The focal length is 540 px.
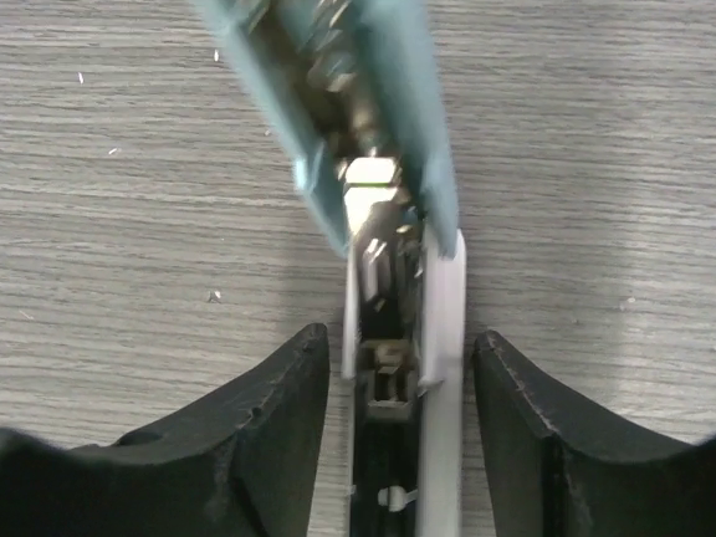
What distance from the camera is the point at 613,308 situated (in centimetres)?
14.2

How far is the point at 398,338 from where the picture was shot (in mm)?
123

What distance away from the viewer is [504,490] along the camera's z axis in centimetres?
10.2

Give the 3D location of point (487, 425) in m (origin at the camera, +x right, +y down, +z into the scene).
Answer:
(0.031, 0.037, 0.122)

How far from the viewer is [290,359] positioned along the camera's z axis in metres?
0.119

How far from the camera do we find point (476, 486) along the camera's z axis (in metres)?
0.148

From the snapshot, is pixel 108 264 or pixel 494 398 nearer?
pixel 494 398

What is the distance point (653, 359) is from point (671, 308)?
0.015 meters

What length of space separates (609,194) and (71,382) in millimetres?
168

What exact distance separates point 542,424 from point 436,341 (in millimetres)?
52

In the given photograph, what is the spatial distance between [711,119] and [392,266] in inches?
3.90

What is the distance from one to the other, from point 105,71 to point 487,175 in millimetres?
119

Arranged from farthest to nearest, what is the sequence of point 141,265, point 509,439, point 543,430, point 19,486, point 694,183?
point 141,265
point 694,183
point 509,439
point 543,430
point 19,486

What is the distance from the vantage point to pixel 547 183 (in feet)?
0.478

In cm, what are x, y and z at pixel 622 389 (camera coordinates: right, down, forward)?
(7.3, 3.4, 14.1)

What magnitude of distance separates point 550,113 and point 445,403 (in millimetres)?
84

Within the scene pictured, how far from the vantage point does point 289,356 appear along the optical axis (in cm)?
12.2

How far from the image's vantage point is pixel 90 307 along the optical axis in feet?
0.559

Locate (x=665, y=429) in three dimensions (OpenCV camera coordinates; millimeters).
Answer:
(85, 44, 139)

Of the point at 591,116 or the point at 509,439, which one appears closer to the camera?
the point at 509,439

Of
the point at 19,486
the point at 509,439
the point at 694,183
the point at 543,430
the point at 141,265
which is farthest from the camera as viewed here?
the point at 141,265

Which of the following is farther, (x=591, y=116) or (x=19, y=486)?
(x=591, y=116)

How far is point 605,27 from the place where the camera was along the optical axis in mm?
143
